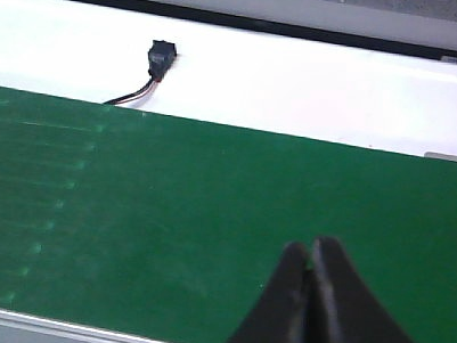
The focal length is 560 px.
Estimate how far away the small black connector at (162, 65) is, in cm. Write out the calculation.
Real size ≈ 3.5 cm
Edge pixels: (162, 41), (162, 78)
Size in pixels = 78 - 41 = 37 px
Distance = focal length × real size / size in pixels = 560 × 3.5 / 37 = 53.0 cm
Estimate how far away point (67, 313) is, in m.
0.295
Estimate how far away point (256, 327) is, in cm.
8.0
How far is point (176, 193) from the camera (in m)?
0.345
